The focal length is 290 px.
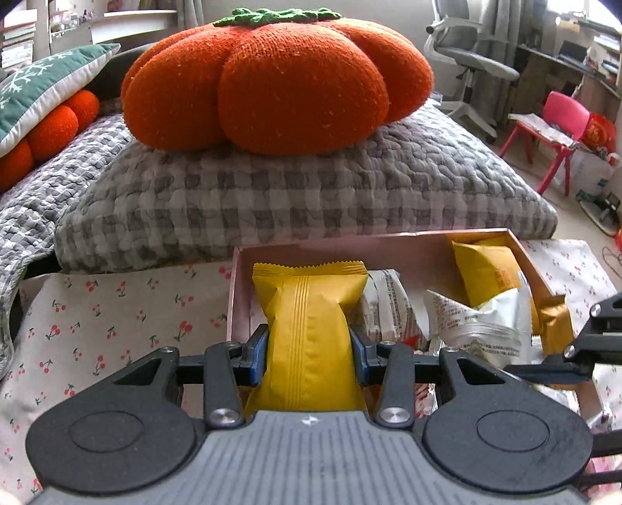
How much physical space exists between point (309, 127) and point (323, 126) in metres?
0.011

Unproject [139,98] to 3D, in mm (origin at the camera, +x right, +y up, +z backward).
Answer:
(-152, 149, -196)

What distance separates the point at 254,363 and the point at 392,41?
294 mm

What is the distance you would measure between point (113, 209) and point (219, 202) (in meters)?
0.108

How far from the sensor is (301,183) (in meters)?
0.251

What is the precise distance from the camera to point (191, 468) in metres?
0.042

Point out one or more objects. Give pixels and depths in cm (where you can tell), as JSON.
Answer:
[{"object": "grey checked quilt", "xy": [303, 194], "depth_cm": 25.1}, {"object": "daylit desk", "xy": [593, 85]}, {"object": "pumpkin cushion", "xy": [272, 82], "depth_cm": 17.9}, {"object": "white office chair", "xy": [467, 58], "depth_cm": 107.4}]

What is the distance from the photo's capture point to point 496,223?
0.913 feet

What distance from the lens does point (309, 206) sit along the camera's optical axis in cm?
25.3

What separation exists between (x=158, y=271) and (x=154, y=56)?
0.213m

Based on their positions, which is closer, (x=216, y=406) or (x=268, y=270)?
(x=216, y=406)

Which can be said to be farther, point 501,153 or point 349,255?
point 501,153

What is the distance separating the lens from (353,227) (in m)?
0.264

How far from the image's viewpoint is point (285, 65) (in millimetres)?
175

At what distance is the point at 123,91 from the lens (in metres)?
0.246

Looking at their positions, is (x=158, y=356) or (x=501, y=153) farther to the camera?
(x=501, y=153)

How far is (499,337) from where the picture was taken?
0.148 meters

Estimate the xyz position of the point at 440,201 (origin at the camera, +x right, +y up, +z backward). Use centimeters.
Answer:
(13.2, 6.3, -26.4)
